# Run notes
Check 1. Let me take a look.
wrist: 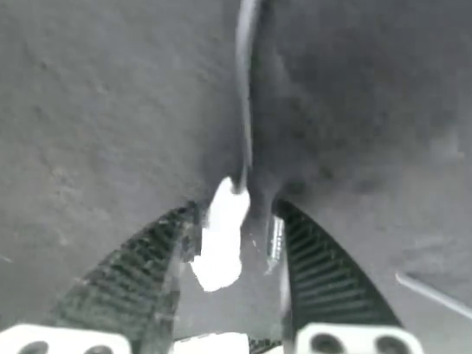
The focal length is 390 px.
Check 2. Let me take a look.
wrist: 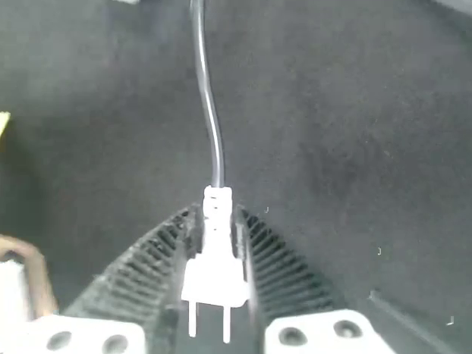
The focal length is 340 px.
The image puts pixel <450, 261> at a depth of 0.216 m.
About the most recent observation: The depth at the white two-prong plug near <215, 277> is 0.119 m.
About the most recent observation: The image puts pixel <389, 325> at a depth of 0.233 m.
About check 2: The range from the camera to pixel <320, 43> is 0.178 m.
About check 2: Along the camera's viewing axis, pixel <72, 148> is 0.200 m out.
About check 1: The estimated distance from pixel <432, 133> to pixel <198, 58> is 0.066 m.
